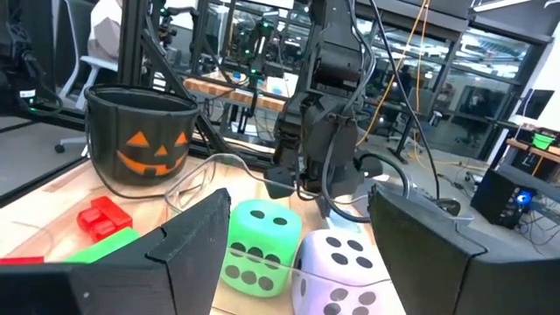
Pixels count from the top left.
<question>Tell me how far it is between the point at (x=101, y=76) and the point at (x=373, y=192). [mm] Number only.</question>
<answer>2050</answer>
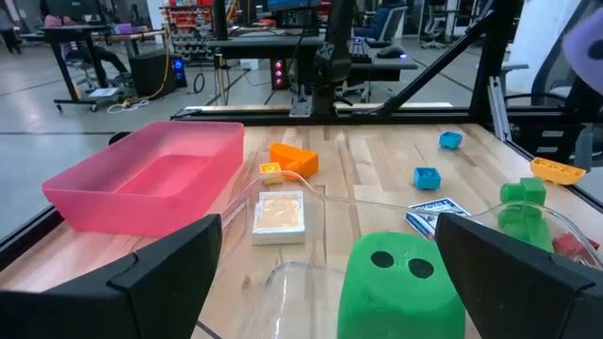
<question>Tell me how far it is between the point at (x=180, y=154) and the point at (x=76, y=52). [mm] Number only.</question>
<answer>4977</answer>
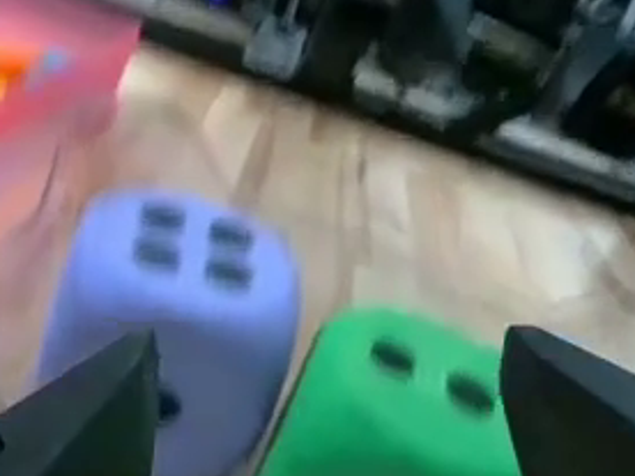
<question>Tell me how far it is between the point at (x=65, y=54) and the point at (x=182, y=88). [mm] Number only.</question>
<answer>136</answer>
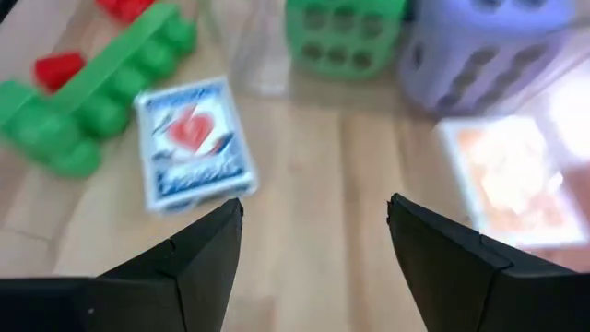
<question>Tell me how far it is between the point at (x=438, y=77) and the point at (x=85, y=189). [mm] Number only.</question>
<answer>268</answer>
